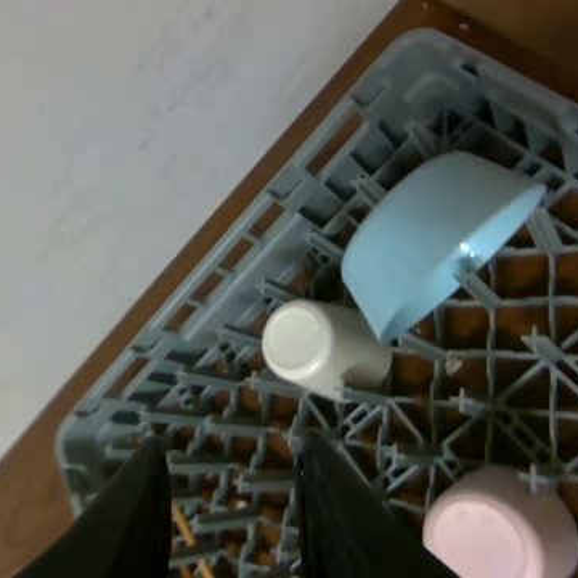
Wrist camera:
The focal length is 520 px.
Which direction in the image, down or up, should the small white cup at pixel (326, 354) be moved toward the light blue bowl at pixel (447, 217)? up
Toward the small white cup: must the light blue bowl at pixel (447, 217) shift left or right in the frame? left
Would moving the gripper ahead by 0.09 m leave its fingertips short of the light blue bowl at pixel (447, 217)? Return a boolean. true
